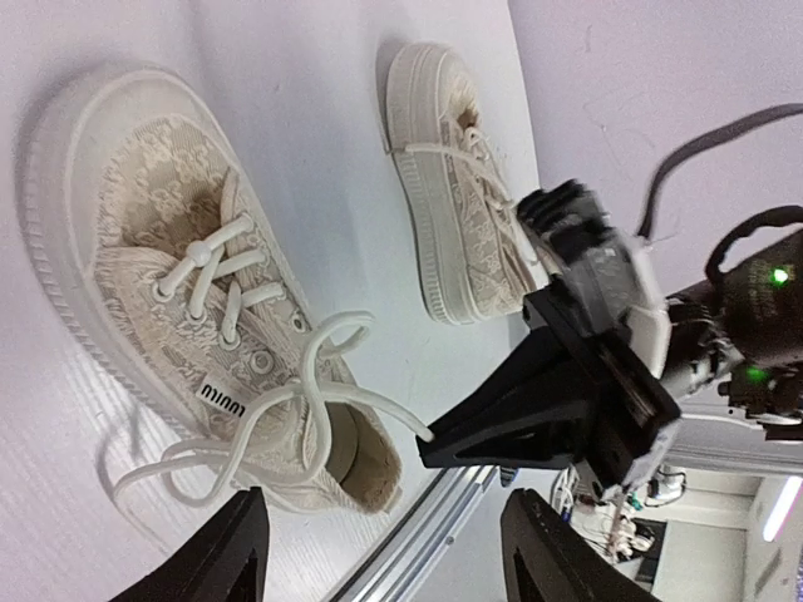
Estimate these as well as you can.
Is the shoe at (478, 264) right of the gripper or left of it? right
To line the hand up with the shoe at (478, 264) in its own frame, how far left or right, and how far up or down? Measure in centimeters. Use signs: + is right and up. [6.9, -3.7]
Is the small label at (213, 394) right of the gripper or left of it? left
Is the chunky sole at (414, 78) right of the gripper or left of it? right
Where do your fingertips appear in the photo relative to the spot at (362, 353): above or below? below
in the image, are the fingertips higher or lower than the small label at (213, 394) lower
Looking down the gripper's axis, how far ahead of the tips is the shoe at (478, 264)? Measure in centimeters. 25.4
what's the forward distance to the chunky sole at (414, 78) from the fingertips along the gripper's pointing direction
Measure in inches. 10.7
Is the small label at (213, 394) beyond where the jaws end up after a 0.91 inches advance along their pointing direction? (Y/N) Y
